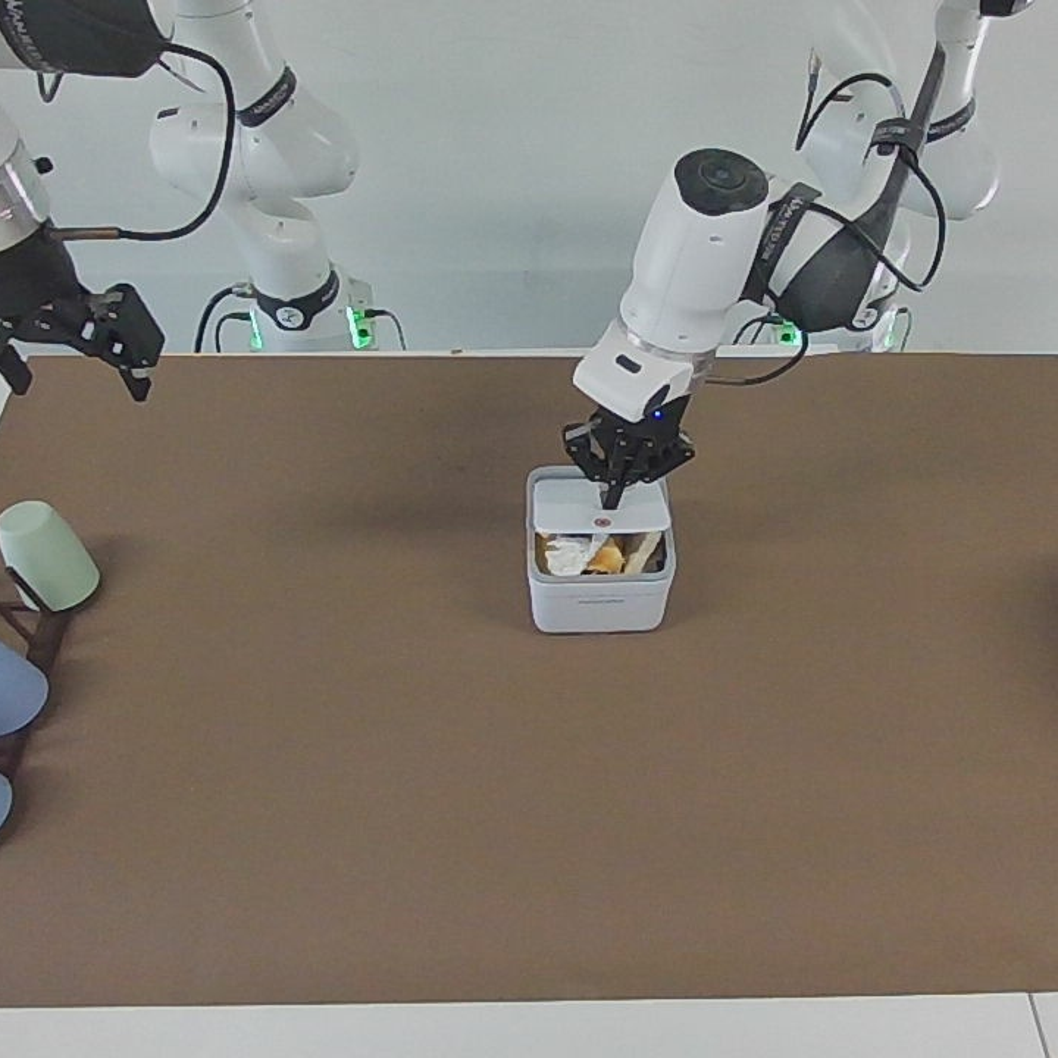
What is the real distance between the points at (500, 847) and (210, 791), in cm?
29.0
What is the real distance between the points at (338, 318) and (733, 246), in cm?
84.3
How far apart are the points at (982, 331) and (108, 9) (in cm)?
200.0
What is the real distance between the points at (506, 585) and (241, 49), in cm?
65.7
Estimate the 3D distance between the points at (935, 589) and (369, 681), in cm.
64.0
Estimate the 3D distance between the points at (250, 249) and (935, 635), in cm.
98.6
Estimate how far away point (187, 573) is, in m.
1.025
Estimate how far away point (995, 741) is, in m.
0.925
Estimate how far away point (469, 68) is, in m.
1.548
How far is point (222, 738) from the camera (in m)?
0.912
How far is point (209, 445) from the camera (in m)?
1.138
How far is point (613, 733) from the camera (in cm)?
92.5
